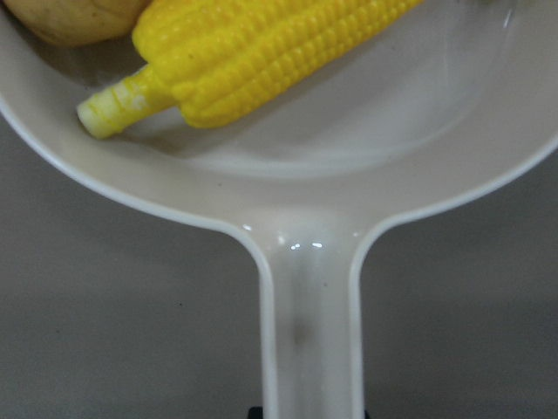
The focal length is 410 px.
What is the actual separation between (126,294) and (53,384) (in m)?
0.06

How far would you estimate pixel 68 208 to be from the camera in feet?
0.62

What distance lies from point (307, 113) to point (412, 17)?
6.4 centimetres

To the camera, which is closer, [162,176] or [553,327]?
[162,176]

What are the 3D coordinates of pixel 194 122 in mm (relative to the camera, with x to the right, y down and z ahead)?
(-31, -32, 148)

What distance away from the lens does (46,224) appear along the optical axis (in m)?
0.19

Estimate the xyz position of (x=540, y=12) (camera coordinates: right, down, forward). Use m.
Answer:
(0.111, -0.085, 0.171)

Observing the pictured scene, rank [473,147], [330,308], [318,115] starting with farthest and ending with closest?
[318,115] > [473,147] > [330,308]

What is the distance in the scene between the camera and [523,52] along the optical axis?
0.560ft

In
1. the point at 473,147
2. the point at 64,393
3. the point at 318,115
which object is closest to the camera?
the point at 473,147

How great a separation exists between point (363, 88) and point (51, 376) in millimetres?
210

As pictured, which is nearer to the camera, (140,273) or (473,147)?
(473,147)

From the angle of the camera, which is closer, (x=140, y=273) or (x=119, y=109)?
(x=119, y=109)

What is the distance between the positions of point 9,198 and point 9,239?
20 millimetres

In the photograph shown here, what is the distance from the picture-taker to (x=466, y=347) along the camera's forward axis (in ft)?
0.71

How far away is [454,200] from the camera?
0.13m

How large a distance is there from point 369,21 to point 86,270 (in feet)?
0.55

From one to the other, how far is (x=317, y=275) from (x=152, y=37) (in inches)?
3.83

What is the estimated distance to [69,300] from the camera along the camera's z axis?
0.20 m

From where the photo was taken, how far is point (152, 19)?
0.443 ft

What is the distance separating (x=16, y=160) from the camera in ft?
0.61

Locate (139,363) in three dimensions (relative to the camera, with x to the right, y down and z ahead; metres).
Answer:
(-0.072, 0.078, 0.208)

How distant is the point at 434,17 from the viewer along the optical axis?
0.18 meters
